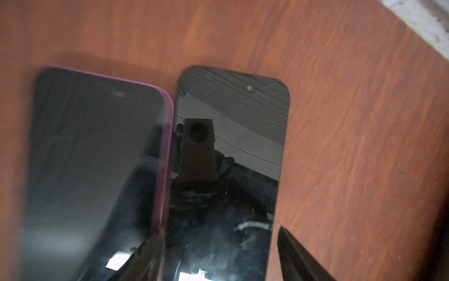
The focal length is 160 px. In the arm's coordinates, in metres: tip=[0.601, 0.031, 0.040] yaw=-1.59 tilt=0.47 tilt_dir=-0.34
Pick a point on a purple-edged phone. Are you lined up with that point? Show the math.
Purple-edged phone: pixel (97, 158)
Where the gripper would land: (217, 217)
Gap right in the picture ≈ -0.076 m
Gap up in the picture ≈ 0.043 m
Picture right, in the arm's axes = (cos(yaw), sin(yaw)) = (cos(-1.59), sin(-1.59)) = (-0.019, -1.000)
Picture up, in the arm's axes = (-sin(yaw), cos(yaw)) = (1.000, -0.019)
Move = gap right × picture right + gap up × picture up = -0.076 × (-0.019, -1.000) + 0.043 × (1.000, -0.019) = (0.044, 0.075) m
Goal = tip + move = (0.601, 0.031) + (0.044, 0.075) = (0.645, 0.106) m
Length of the move = √(0.044² + 0.075²) = 0.087 m
Lined up (within 0.02 m)? 0.087 ≥ 0.02, so no
